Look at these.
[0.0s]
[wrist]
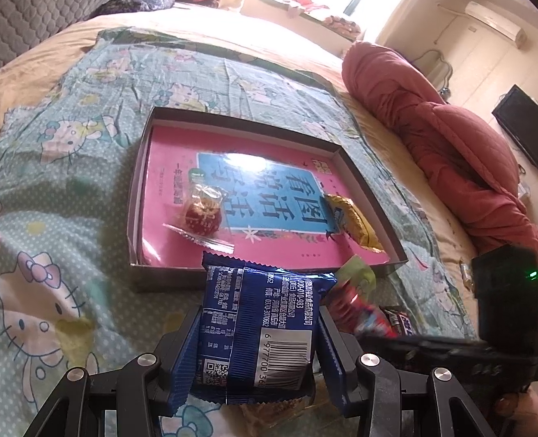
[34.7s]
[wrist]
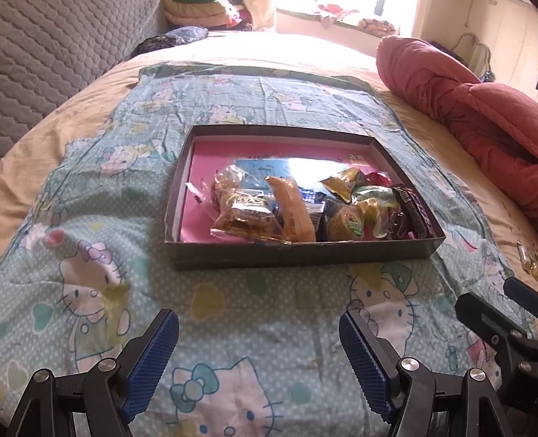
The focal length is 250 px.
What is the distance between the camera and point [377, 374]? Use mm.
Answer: 67 mm
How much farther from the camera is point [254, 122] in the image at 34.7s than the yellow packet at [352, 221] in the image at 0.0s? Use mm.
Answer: 154 mm
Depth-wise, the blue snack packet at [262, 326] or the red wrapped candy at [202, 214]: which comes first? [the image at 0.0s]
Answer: the blue snack packet
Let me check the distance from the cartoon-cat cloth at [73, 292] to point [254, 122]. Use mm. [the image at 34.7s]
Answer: 383 mm
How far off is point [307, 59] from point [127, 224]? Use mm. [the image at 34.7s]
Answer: 944 mm
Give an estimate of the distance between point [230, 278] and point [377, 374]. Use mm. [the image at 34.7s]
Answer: 162 mm
